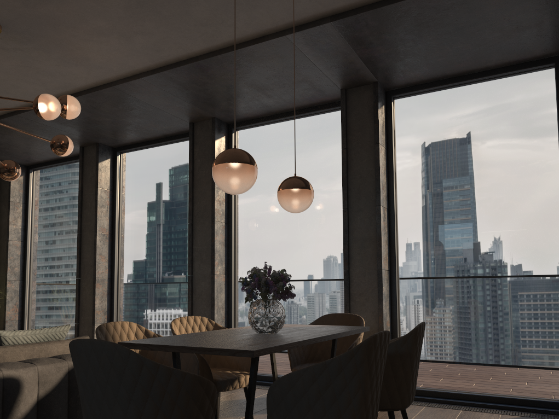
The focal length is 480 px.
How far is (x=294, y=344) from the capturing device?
2.22 m

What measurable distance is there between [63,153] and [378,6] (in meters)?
2.87

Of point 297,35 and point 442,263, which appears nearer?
point 297,35

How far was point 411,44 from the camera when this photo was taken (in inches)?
160

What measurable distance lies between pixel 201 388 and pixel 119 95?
155 inches

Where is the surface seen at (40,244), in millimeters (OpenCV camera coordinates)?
(-3639, 540, 7350)

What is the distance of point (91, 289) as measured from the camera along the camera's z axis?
631 cm

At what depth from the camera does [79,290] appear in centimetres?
640

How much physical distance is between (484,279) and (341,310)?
1.40 m

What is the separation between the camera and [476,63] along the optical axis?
14.5 feet

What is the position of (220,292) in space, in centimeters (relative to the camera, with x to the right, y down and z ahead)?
(-66, 94, 542)

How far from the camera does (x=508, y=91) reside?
4451 millimetres

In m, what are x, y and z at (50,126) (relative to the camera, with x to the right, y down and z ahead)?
(-2.75, -0.99, 5.93)

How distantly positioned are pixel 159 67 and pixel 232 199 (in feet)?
5.70

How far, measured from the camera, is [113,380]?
1.69 meters

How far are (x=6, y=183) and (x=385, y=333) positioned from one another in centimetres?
725

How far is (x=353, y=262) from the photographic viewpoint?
15.2 ft

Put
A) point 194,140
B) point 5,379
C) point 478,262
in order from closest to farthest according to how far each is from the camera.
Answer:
1. point 5,379
2. point 478,262
3. point 194,140

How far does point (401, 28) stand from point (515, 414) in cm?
320

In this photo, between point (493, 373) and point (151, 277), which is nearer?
point (493, 373)

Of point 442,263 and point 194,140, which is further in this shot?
point 194,140

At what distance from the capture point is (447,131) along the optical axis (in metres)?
4.66

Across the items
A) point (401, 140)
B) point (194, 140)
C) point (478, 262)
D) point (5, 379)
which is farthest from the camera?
point (194, 140)
